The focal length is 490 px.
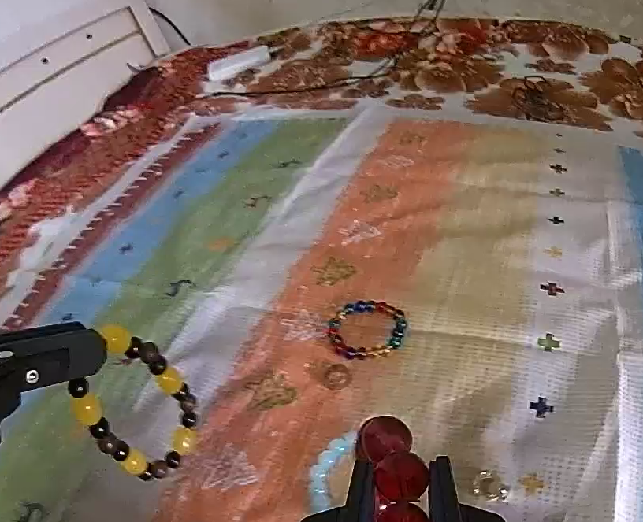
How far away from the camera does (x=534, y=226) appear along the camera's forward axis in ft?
1.45

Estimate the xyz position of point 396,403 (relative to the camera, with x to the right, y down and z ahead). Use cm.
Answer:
(5.0, 9.6, 31.6)

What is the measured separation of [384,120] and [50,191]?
58.2 cm

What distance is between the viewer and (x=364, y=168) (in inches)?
23.23

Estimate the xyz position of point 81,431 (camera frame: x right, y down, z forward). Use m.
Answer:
(-0.203, 0.126, 0.346)

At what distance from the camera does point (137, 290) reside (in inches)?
18.89

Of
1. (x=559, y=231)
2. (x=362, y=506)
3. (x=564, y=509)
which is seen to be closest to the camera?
(x=362, y=506)

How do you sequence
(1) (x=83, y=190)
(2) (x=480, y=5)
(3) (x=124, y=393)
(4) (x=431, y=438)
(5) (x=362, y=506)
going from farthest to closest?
(2) (x=480, y=5) > (1) (x=83, y=190) > (3) (x=124, y=393) > (4) (x=431, y=438) > (5) (x=362, y=506)

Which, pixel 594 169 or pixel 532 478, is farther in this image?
pixel 594 169

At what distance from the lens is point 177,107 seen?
942 millimetres

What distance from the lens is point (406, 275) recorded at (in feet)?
1.38

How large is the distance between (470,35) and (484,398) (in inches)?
32.26

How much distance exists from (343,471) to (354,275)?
0.19 meters

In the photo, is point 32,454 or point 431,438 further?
point 32,454

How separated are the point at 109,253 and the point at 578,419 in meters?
0.53

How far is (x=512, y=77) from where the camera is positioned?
0.76 meters

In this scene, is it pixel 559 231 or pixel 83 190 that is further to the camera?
pixel 83 190

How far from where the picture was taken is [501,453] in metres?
0.27

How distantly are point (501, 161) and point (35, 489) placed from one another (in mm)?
590

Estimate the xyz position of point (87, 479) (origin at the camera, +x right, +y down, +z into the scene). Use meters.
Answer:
(-0.182, 0.149, 0.306)

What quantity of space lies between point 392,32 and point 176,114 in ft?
1.53

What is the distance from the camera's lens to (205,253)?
51.0 cm

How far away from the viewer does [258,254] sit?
48.9cm
